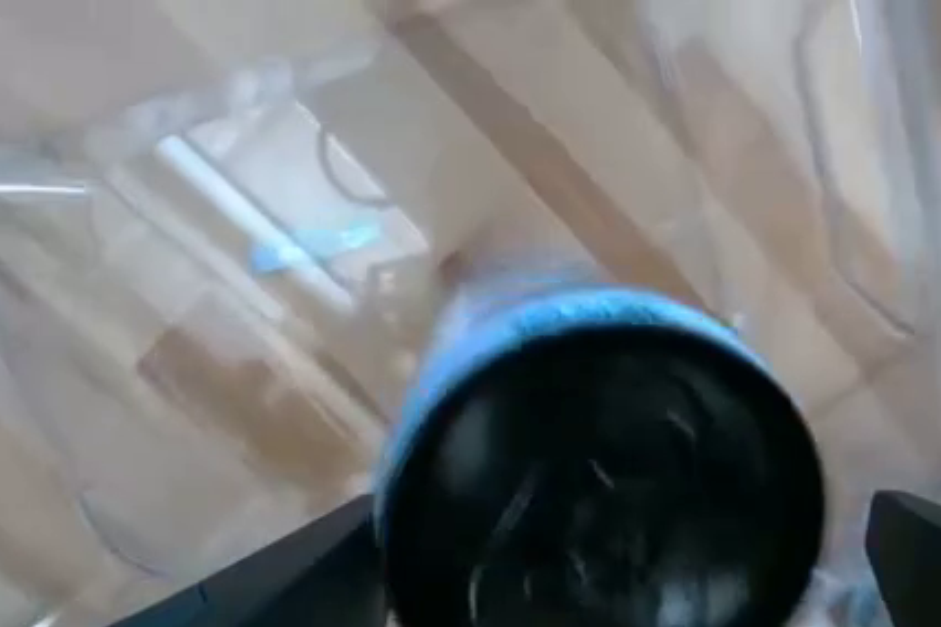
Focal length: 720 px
Input: From fingertips to the can at pixel <601, 513>, what's the distance? Measure in centimeters.
Output: 2.2cm.
